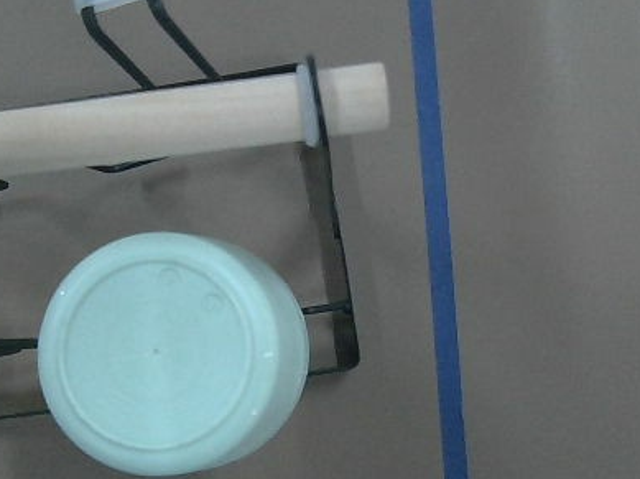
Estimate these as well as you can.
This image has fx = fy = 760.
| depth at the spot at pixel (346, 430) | 12.8 inches. |
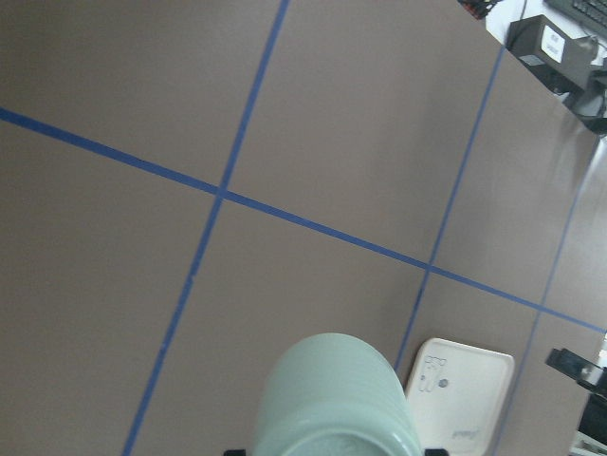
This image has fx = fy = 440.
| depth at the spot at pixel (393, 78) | 23.4 inches. |
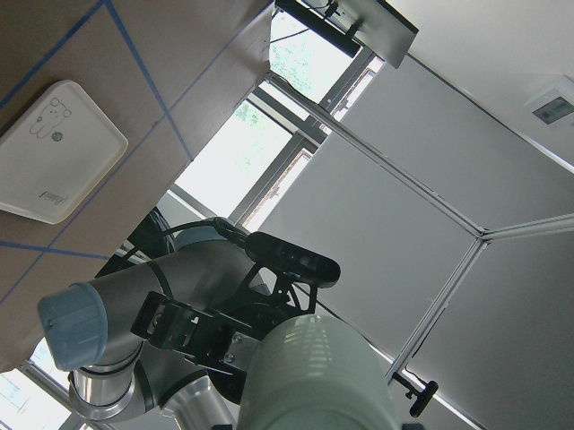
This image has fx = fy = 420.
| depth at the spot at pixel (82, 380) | 17.0 inches. |
